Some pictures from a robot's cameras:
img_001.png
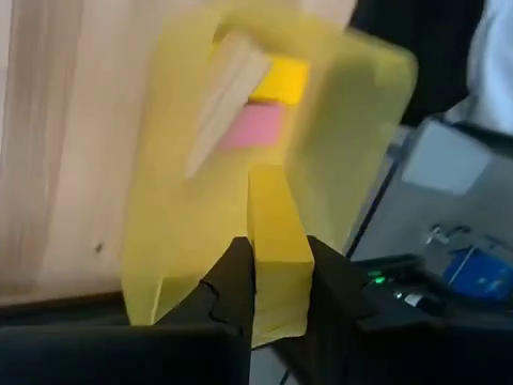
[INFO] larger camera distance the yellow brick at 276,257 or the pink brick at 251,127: The pink brick.
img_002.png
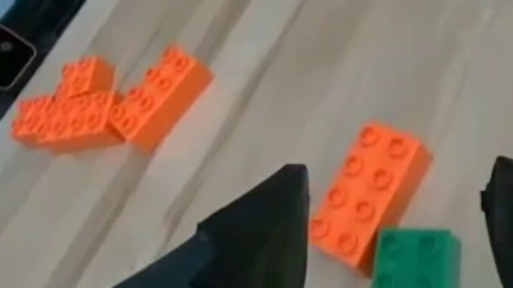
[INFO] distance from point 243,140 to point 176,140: 5.1 cm.
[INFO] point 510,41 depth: 25.2 cm.
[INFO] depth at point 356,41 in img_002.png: 30.6 cm.
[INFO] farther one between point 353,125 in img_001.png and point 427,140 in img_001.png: Point 427,140 in img_001.png.
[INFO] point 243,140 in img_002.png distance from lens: 32.1 cm.
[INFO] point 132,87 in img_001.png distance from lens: 16.6 cm.
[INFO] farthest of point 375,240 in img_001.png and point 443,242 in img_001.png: Point 443,242 in img_001.png.
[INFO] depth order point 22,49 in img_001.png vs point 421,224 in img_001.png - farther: Point 421,224 in img_001.png.
